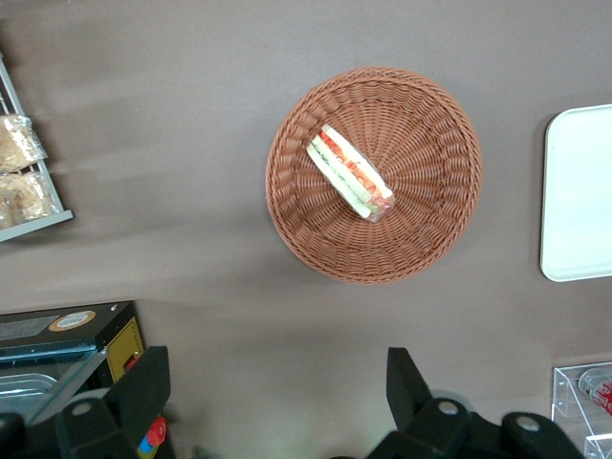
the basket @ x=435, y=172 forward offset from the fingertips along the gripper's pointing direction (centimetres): 39.4
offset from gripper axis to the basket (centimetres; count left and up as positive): (-20.0, 7.8)
